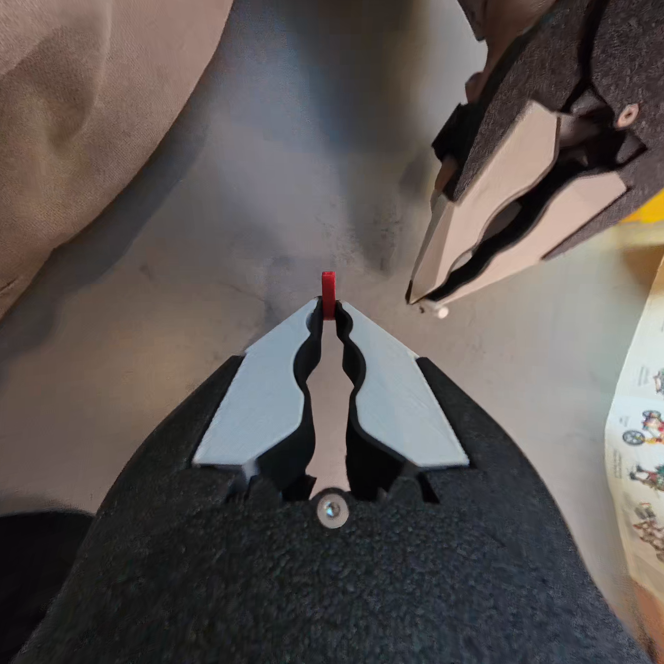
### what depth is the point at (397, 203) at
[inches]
7.9 in

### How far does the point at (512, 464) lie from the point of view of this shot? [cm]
6.4 cm

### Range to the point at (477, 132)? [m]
0.108 m

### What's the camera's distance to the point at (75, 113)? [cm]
11.4 cm

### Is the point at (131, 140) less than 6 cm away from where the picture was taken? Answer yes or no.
no

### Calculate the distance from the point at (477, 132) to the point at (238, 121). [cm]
13.6 cm

